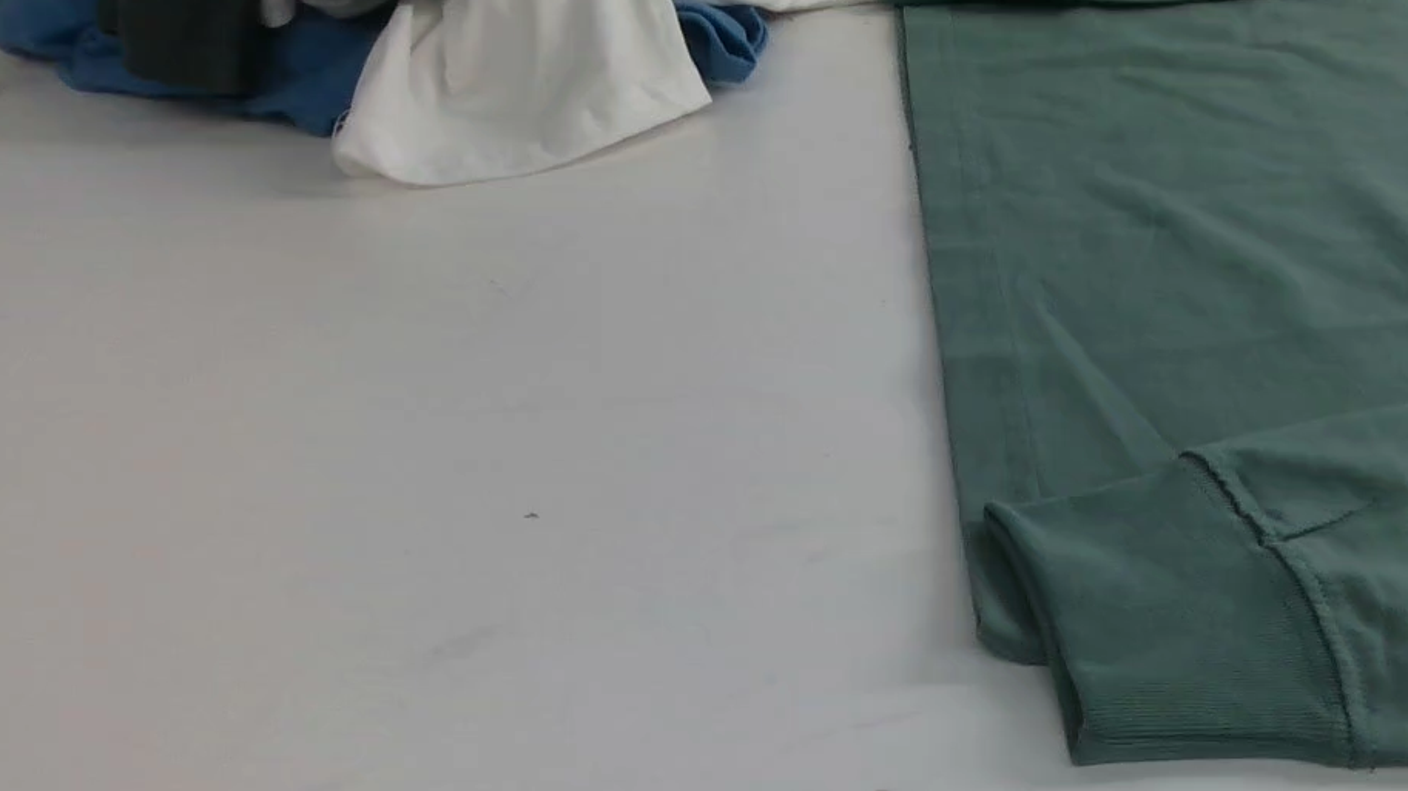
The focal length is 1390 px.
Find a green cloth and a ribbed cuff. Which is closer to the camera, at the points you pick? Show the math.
Green cloth: at (1368, 235), depth ~ 43.8 cm
Ribbed cuff: at (1183, 639), depth ~ 31.4 cm
Depths: 31.4 < 43.8
Answer: ribbed cuff
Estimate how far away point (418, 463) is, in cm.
38.8
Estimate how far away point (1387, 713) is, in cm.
29.5
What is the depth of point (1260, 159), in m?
0.488
